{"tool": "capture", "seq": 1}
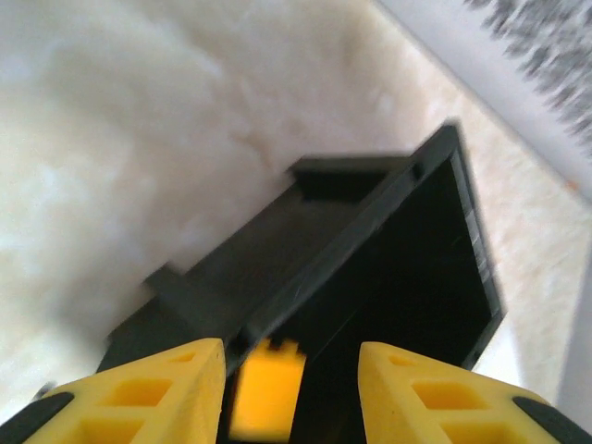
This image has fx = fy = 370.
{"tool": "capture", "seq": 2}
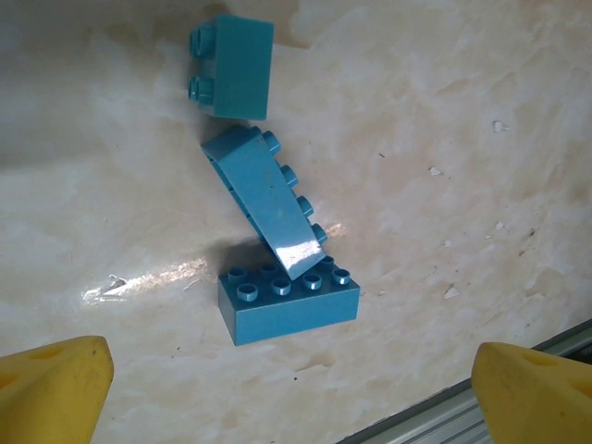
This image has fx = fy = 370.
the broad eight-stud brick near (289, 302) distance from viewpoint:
16.4 centimeters.
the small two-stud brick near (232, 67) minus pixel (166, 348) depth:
-6.4 centimeters.
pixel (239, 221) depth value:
17.5 centimeters.
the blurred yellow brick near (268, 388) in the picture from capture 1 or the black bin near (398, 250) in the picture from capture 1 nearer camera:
The blurred yellow brick.
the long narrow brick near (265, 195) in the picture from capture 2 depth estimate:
14.1 centimeters.
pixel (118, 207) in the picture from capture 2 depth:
15.1 centimeters.
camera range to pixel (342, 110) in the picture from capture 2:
17.6 centimeters.
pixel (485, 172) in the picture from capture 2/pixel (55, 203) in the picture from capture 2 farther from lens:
Pixel (485, 172) in the picture from capture 2.
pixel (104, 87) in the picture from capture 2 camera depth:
13.4 centimeters.
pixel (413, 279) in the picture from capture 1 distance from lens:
22.3 centimeters.
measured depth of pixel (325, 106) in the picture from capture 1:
20.8 centimeters.
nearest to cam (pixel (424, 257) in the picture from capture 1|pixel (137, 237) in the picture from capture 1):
Pixel (137, 237) in the picture from capture 1.
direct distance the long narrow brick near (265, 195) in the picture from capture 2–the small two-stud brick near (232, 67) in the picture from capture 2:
4.7 centimeters.
